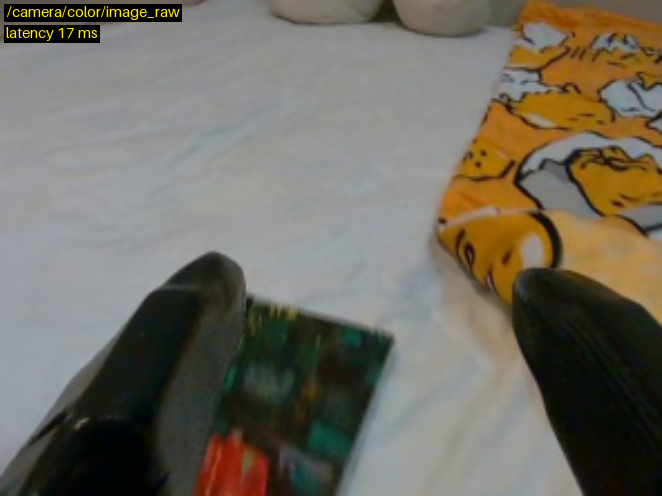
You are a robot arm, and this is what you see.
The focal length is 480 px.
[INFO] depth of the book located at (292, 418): 9.6 inches
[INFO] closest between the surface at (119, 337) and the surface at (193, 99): the surface at (119, 337)
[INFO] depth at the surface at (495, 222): 13.2 inches
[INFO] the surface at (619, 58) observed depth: 30.6 inches
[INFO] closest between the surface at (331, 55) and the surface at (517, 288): the surface at (517, 288)
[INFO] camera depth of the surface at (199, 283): 3.3 inches
